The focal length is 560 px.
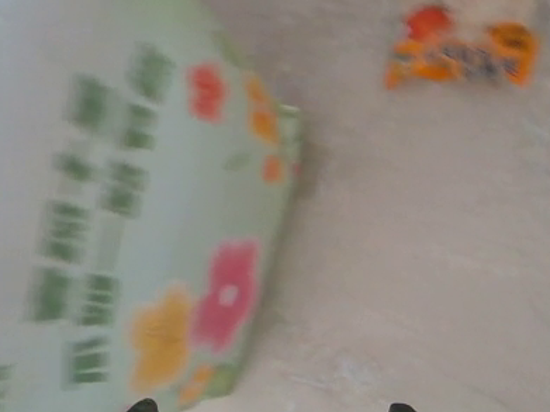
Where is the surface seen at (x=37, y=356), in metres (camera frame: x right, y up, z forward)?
(-0.080, -0.051, 0.182)

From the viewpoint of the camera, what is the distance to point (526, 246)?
33.4 cm

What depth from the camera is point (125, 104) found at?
0.206 metres

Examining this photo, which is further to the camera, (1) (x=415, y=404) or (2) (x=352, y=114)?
(2) (x=352, y=114)

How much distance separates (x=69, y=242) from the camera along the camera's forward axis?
7.45 inches

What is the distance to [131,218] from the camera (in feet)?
0.716

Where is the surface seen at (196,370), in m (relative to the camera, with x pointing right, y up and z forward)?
(-0.042, -0.088, 0.290)

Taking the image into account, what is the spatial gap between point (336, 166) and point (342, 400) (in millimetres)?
156

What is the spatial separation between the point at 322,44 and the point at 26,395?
0.304 m

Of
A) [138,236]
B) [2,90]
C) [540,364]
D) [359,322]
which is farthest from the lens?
[359,322]

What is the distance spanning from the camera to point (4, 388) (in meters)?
0.170

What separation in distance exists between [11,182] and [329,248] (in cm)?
24.3

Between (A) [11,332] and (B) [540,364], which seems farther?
(B) [540,364]

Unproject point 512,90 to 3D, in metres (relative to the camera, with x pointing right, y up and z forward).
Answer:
(0.148, 0.071, 0.351)

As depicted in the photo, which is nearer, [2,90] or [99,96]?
[2,90]

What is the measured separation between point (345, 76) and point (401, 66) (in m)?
0.044

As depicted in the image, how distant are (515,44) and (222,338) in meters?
0.243

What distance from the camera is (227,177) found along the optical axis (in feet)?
0.912

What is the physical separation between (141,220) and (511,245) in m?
0.229

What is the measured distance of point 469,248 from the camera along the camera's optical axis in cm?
34.5

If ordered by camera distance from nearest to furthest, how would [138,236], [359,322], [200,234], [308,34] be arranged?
[138,236] < [200,234] < [359,322] < [308,34]

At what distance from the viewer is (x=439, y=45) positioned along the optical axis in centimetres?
34.9

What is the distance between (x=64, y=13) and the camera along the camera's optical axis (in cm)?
17.4
